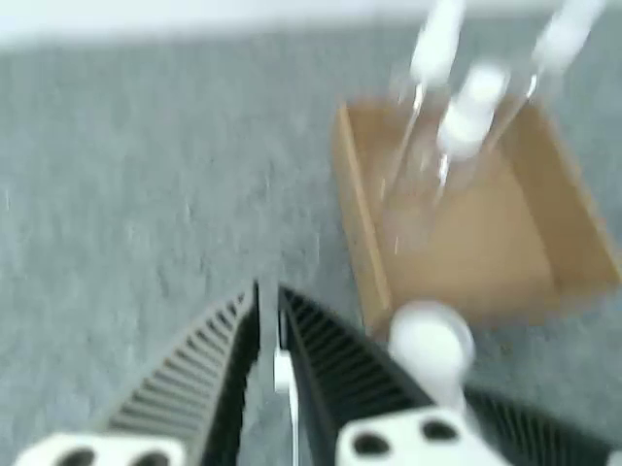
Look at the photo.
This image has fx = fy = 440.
> At what distance from the camera does the spot at (560, 144) appear? Round it.
13 in
> Locate the box and estimate the distance from the camera (inches). Don't guess: give "null" if it isn't shown.
(362, 223), 12 in
